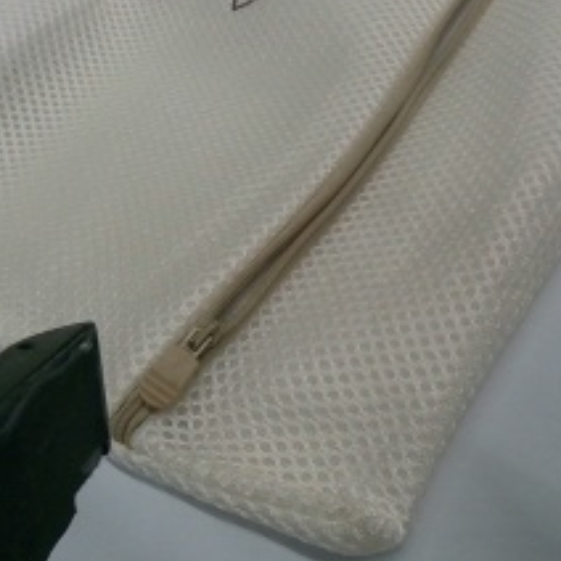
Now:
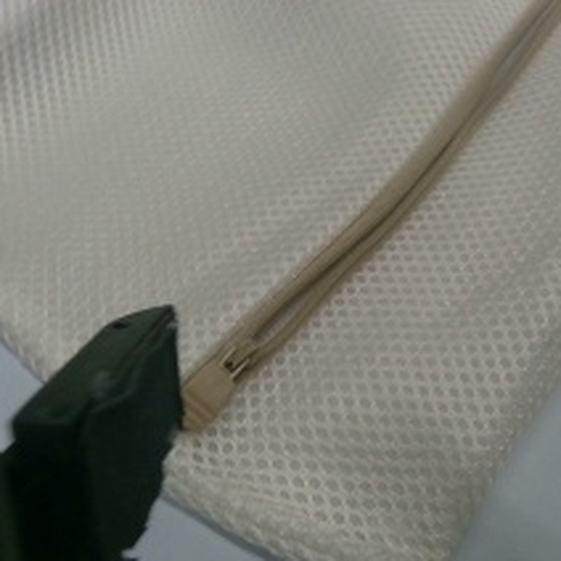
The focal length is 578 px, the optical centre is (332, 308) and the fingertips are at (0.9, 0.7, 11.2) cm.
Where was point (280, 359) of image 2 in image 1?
[243, 335]
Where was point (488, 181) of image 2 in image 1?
[438, 143]
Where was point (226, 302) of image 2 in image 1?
[187, 290]
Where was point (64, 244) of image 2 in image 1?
[43, 261]
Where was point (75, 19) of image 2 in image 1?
[45, 60]
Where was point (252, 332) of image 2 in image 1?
[214, 313]
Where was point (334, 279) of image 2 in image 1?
[291, 255]
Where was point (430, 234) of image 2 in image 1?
[384, 200]
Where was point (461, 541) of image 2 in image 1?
[428, 484]
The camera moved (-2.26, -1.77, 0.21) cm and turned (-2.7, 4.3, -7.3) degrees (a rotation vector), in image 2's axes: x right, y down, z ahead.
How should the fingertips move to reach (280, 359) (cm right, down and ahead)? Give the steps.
Same point in image 1: (243, 335)
Lens distortion: small
Corrected for the turn = (243, 335) rotated by (2.7, -4.3, 7.3) degrees = (197, 294)
Parallax in x = 197 - 280 = -83 px
Pixels from centre = 197 - 332 = -135 px
Depth = (focal length · move right - pixels from centre · move ahead) / parallax = (578 · (-2.26) - (-135) · 0.21) / (-83) = (-1306.28 - (-28.35)) / (-83) = -1277.93 / (-83) = 15.4 cm
Right of the camera = (x - centre x) · depth / focal length = (280 - 332) · 15.4 / 578 = -1.4 cm
Down from the camera = (y - centre y) · depth / focal length = (359 - 308) · 15.4 / 578 = 1.4 cm
From the fingertips = (right, down, depth) - fingertips = (-1.4, 1.4, 15.4) - (0.9, 0.7, 11.2) = (-2.3, 0.7, 4.2) cm
Between the fingers? no
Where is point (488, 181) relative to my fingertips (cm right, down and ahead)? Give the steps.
Same point in image 1: (438, 143)
Lens distortion: small
Corrected for the turn = (438, 143) rotated by (2.7, -4.3, 7.3) degrees = (417, 128)
Parallax in x = 417 - 488 = -71 px
Pixels from centre = 417 - 332 = 85 px
Depth = (focal length · move right - pixels from centre · move ahead) / parallax = (578 · (-2.26) - 85 · 0.21) / (-71) = (-1306.28 - 17.85) / (-71) = -1324.13 / (-71) = 18.6 cm
Right of the camera = (x - centre x) · depth / focal length = (488 - 332) · 18.6 / 578 = 5.0 cm
Down from the camera = (y - centre y) · depth / focal length = (181 - 308) · 18.6 / 578 = -4.1 cm
From the fingertips = (right, down, depth) - fingertips = (5.0, -4.1, 18.6) - (0.9, 0.7, 11.2) = (4.1, -4.8, 7.4) cm
Between the fingers? no
